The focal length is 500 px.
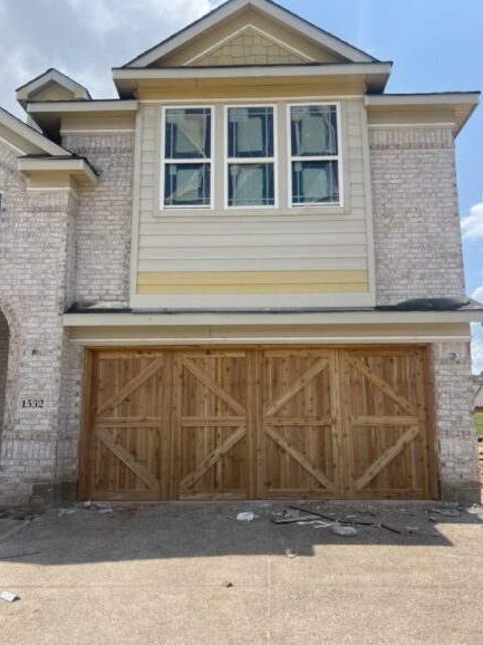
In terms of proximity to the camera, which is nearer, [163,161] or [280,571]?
[280,571]

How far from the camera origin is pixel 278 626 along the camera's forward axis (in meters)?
3.83

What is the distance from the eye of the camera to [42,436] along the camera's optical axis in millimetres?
7601

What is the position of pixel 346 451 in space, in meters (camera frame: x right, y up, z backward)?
(1.71, -2.10, -8.02)

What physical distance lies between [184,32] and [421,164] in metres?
4.80

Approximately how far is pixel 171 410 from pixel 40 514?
2438mm

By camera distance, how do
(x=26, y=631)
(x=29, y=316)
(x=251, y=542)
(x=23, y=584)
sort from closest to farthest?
(x=26, y=631) → (x=23, y=584) → (x=251, y=542) → (x=29, y=316)

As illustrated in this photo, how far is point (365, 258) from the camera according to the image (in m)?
8.35

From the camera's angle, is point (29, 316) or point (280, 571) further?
point (29, 316)

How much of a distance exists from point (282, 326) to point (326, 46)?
16.7 ft

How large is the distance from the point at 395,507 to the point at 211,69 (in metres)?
7.81

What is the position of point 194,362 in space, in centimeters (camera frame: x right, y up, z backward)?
(-79, -67, -836)

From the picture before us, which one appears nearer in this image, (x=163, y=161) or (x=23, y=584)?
(x=23, y=584)

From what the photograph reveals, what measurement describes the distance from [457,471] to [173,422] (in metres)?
4.59

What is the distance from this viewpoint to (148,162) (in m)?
8.73

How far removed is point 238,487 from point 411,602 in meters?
4.05

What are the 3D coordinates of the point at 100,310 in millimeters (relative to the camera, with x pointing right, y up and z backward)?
(-2292, 188, -8124)

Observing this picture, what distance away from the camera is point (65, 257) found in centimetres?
813

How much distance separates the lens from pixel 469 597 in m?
4.35

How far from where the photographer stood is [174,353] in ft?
27.5

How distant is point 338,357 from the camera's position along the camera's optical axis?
8.29 m

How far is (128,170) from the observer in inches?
347

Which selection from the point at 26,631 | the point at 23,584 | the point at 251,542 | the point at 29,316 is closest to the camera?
the point at 26,631
